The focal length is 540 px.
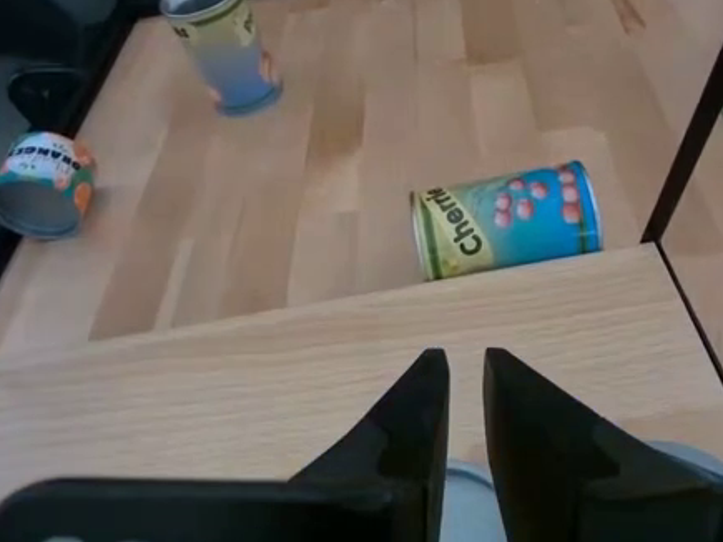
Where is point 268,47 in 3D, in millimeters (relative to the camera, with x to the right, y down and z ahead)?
(-95, -232, 570)

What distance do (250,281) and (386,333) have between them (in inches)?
5.49

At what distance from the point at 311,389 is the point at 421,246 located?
0.10m

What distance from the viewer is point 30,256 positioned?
0.45m

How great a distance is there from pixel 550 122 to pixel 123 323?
0.35 metres

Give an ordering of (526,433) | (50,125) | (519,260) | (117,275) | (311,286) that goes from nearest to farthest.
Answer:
(526,433) < (519,260) < (311,286) < (117,275) < (50,125)

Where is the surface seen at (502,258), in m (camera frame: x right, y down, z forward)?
(0.077, -0.007, 0.286)

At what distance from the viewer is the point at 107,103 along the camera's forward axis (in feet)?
1.88

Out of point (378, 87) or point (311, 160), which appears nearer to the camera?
point (311, 160)

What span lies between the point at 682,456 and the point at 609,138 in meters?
0.27

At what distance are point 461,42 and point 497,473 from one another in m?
0.48

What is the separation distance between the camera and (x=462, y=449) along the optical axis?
234 millimetres

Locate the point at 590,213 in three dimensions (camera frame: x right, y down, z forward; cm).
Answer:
(12.2, -3.1, 27.6)

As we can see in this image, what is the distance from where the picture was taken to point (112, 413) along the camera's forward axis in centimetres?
29.3

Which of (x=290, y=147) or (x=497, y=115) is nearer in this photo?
(x=497, y=115)

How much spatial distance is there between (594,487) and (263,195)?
402 millimetres

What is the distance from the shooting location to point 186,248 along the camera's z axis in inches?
16.46

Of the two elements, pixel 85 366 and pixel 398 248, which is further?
pixel 398 248

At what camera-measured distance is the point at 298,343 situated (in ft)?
0.95

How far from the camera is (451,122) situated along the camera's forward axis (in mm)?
436

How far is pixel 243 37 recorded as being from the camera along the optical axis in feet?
1.50

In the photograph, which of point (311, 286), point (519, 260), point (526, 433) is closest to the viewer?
point (526, 433)

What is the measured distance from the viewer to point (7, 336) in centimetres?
40.7
